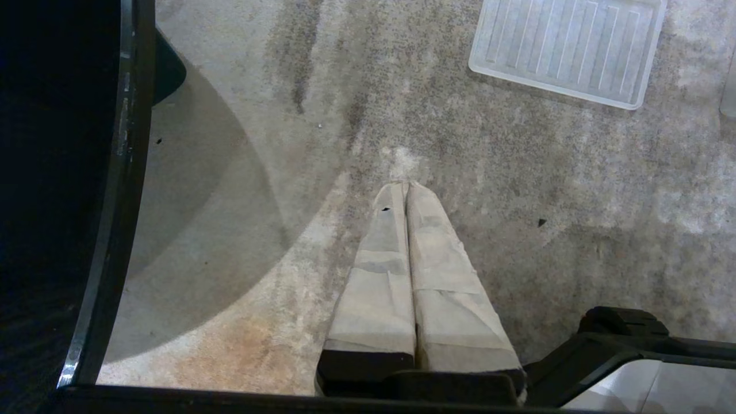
The actual distance between the spot at pixel column 161, row 323 and the spot at pixel column 416, row 148 is close to 479 millimetres.
Measured from the camera, the spot at pixel column 254, row 194 is 575 millimetres away.
The photo places the spot at pixel column 161, row 323 at a depth of 575 millimetres.
The range from the camera to the spot at pixel column 416, row 148 is 571 millimetres.
In this image, the depth of the spot at pixel column 173, row 382 is roughly 570 millimetres.
